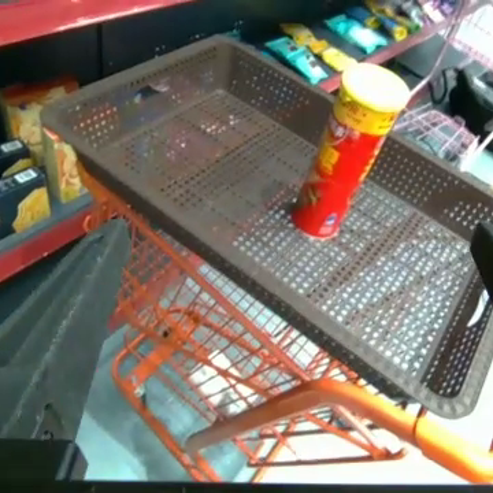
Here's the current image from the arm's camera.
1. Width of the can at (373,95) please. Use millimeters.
60
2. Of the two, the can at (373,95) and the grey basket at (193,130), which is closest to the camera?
can
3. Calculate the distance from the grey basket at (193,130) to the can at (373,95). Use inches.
11.8
